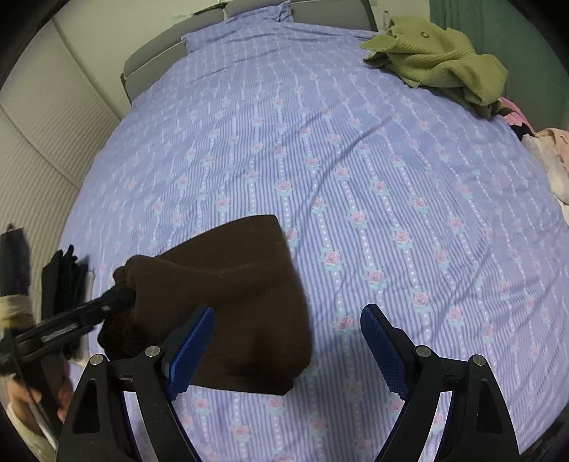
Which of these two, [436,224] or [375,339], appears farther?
[436,224]

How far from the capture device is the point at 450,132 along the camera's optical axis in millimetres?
308

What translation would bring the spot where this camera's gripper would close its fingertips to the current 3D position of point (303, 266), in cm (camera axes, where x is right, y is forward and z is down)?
(2.0, 15.3, -1.0)

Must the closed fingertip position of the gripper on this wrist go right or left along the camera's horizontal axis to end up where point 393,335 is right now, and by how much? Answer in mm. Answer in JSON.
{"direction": "right", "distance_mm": 46}

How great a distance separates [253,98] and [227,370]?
1.902 ft

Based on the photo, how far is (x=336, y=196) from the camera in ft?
1.02

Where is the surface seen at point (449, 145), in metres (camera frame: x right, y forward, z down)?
(0.306, 0.298, -0.188)

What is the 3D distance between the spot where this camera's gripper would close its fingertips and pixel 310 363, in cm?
15.1

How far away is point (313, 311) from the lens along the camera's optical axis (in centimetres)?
25.7

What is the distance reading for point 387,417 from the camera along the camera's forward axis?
0.18m

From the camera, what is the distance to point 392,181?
30.2 centimetres

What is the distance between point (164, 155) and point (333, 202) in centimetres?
44.9

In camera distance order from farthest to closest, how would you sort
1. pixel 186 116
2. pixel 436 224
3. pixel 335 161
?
pixel 186 116
pixel 335 161
pixel 436 224

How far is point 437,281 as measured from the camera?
0.750 feet

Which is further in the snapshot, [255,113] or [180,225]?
[255,113]

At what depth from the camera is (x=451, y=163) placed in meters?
0.28

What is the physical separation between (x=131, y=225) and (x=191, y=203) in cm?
17.7

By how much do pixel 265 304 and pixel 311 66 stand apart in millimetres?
714

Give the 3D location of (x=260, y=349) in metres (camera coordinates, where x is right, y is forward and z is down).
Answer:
(-0.029, 0.215, 0.111)

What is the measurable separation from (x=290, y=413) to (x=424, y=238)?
0.932 ft

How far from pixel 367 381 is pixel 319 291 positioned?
0.421 ft

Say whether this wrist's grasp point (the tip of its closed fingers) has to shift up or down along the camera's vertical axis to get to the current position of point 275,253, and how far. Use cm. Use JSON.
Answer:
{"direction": "up", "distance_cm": 2.6}

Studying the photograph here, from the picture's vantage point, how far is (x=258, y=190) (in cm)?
34.4

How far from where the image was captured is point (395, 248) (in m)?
0.26

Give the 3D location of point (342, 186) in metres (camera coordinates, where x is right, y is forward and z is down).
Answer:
(0.084, 0.317, -0.088)

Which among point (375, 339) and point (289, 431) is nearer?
point (375, 339)

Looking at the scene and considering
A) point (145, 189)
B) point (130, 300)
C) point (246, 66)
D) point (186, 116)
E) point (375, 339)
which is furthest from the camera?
point (246, 66)
